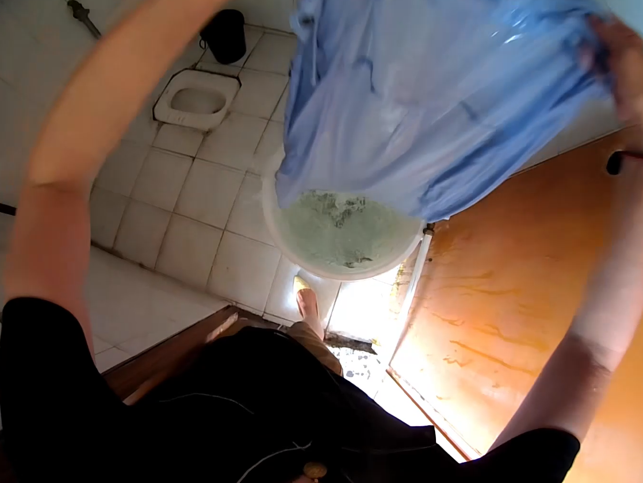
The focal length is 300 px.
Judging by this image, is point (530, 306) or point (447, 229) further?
point (447, 229)

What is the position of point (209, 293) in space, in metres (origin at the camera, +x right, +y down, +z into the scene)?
(-0.536, 0.237, 1.314)

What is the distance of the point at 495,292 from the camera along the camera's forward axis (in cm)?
55.8

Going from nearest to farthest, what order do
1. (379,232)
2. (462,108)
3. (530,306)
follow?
(462,108), (530,306), (379,232)

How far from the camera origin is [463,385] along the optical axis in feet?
1.73

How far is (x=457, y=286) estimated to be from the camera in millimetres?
726

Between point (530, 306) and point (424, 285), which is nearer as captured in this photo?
point (530, 306)

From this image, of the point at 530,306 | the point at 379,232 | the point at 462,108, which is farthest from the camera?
the point at 379,232

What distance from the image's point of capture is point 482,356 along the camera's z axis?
518mm

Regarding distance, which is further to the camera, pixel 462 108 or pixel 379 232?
pixel 379 232

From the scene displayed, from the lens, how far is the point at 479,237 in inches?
28.11

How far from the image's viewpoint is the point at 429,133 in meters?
0.37

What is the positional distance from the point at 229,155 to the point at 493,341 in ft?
4.37

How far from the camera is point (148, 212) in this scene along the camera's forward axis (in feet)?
4.19

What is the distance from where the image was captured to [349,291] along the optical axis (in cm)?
135.5

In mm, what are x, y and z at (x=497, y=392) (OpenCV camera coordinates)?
(318, 271, 414)

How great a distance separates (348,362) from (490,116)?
1.17 metres

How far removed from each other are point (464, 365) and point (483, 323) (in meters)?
0.10

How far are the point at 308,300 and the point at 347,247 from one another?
0.40m

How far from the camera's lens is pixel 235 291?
130.1 cm

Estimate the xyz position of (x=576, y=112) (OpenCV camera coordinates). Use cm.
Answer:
(23.8, -13.0, 18.0)

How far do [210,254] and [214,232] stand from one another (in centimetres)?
10.6

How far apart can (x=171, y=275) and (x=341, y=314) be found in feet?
2.77
